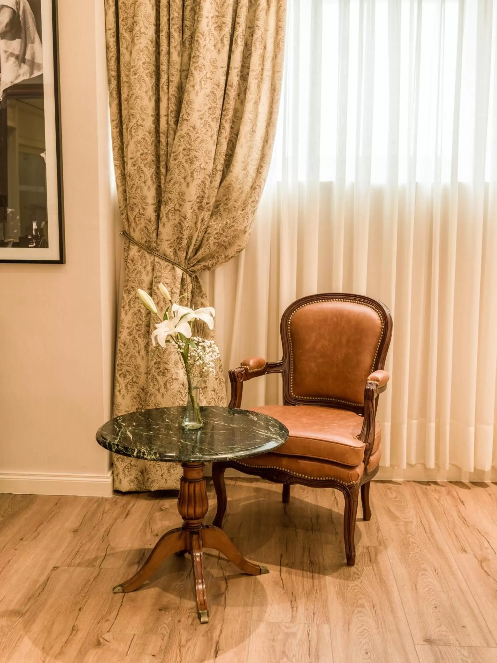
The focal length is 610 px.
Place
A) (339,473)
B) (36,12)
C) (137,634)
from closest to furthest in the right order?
(137,634)
(339,473)
(36,12)

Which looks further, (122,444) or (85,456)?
(85,456)

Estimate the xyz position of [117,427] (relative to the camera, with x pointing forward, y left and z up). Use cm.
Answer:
(219, 47, -35)

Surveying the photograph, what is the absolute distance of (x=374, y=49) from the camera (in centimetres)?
301

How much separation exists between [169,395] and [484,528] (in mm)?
1584

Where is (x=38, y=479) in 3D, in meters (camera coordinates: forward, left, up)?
(3.06, 1.06, -0.75)

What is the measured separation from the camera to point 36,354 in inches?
118

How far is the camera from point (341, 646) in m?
1.91

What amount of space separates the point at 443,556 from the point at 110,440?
1.45 metres

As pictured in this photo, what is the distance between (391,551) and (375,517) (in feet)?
1.10

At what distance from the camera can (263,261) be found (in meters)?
3.16

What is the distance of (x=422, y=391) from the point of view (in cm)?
327

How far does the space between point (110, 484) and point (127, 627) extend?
112 centimetres

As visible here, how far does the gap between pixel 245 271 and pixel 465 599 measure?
1.83 metres

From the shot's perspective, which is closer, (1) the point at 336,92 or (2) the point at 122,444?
(2) the point at 122,444

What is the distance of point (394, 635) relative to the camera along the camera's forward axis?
6.43 ft

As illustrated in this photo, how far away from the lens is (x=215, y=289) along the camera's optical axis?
320 centimetres

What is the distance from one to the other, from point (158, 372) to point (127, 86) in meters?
1.39

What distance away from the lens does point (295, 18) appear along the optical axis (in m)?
3.02

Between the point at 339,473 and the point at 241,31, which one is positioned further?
the point at 241,31

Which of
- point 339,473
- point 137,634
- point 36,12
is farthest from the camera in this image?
point 36,12

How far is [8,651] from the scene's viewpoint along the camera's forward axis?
186cm

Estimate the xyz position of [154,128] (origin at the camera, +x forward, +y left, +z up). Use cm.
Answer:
(295, 46, 99)
